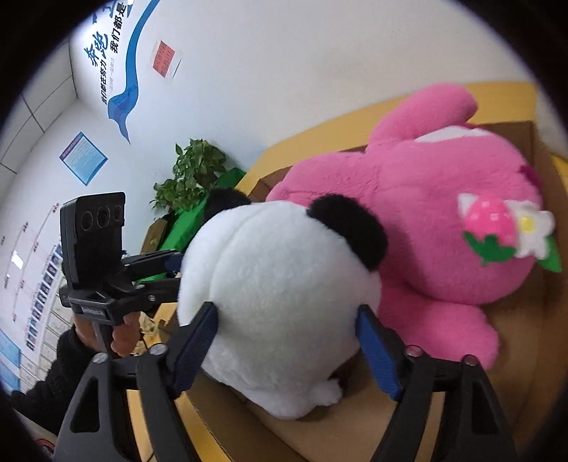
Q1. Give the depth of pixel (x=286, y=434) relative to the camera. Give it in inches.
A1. 6.2 inches

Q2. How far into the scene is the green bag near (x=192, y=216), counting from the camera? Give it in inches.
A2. 47.5 inches

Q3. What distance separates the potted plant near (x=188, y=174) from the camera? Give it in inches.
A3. 43.8 inches

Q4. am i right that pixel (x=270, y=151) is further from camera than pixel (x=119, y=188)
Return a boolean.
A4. false

